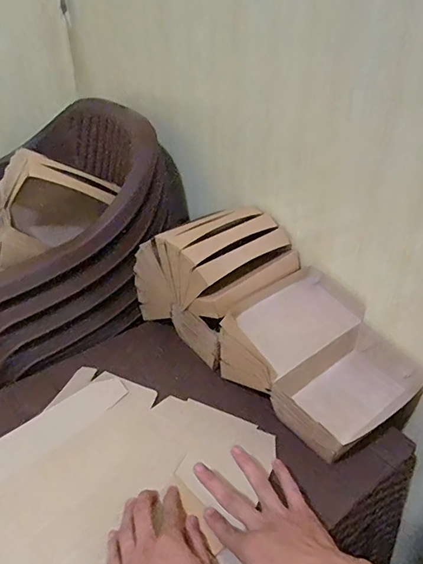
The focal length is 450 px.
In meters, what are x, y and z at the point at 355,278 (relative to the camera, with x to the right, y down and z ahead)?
(0.213, -0.005, 0.661)

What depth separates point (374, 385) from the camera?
622mm

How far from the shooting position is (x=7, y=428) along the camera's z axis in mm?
682

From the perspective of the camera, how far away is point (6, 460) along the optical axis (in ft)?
1.88

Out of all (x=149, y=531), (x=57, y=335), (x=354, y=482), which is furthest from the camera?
(x=57, y=335)

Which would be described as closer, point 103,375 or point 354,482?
point 354,482

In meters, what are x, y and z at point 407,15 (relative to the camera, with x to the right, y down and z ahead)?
(0.206, -0.279, 0.466)

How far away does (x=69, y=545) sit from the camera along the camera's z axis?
48.7 centimetres

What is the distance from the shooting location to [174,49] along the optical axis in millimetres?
808

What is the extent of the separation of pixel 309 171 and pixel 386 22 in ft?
0.71

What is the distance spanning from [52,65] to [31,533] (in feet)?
3.49

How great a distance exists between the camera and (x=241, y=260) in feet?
2.23

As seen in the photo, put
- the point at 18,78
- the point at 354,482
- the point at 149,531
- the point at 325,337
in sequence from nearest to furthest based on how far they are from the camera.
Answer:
the point at 149,531, the point at 354,482, the point at 325,337, the point at 18,78

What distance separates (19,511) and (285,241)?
518mm

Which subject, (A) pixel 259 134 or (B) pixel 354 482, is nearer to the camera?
(B) pixel 354 482

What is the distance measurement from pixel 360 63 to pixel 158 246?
0.37m

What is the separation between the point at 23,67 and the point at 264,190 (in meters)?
0.80

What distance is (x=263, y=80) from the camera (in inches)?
26.23

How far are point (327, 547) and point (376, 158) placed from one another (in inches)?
17.69

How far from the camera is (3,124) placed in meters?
1.18

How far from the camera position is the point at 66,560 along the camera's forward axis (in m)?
0.47

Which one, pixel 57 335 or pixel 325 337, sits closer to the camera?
pixel 325 337

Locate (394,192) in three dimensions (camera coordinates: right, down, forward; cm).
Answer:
(23.7, -11.6, 57.6)
